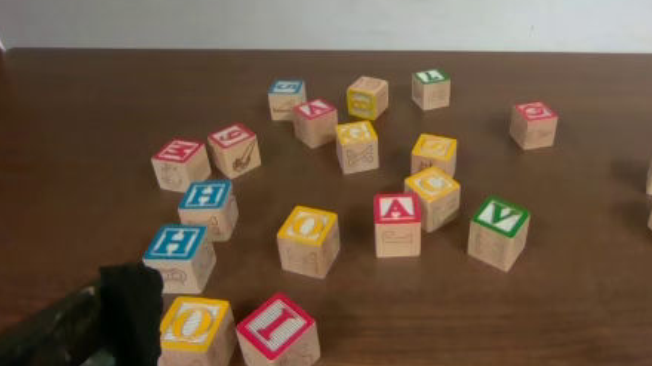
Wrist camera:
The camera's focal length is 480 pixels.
Of the two, the yellow corner block at (194, 316) and the cube at (310, 237), the farther is the cube.
The width across the cube at (310, 237) works out to 4.1cm.
From the cube at (310, 237) to the yellow corner block at (194, 316) it is 7.6cm.
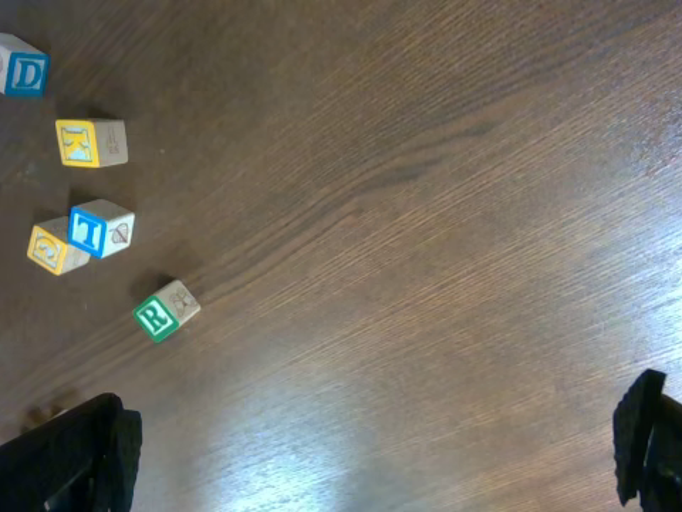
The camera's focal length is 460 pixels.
From the yellow corner block at (76, 130) to the cube at (166, 310) it is 13.7cm.
